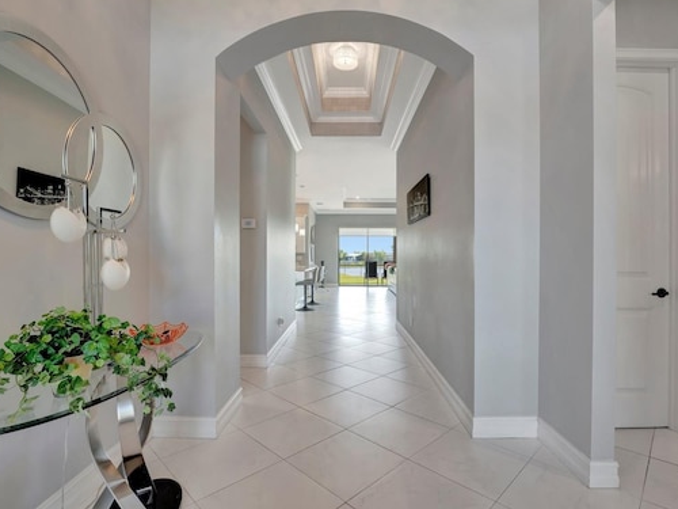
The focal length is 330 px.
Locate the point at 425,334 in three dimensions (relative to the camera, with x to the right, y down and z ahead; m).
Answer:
(0.91, 0.83, 3.36)

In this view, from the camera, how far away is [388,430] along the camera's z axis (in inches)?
83.7

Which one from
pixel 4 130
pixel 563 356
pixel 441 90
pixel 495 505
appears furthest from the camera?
pixel 441 90

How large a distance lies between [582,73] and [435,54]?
93 cm

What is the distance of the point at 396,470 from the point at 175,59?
2.78 m

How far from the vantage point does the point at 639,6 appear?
201 cm

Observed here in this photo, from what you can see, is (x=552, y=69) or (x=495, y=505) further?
(x=552, y=69)

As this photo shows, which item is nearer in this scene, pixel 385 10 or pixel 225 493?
pixel 225 493

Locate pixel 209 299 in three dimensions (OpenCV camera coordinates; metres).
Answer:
(-0.81, 0.28, 2.11)

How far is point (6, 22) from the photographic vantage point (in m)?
1.25

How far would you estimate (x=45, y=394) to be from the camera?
1.39 metres

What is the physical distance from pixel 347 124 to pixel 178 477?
4.21m

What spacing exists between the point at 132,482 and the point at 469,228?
7.27ft

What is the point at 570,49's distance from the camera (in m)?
1.73

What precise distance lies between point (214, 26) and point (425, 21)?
1335 mm

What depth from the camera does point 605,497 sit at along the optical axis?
4.89ft

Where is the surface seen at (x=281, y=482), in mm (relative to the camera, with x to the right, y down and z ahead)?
(-283, 1148, 1659)

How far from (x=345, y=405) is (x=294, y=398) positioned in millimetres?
428

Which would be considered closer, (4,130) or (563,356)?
(4,130)

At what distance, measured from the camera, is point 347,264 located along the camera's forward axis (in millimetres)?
13150

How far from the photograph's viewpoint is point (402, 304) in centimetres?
480

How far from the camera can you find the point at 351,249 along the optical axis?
13223mm

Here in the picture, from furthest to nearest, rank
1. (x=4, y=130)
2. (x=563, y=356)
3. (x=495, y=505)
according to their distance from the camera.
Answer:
(x=563, y=356), (x=495, y=505), (x=4, y=130)
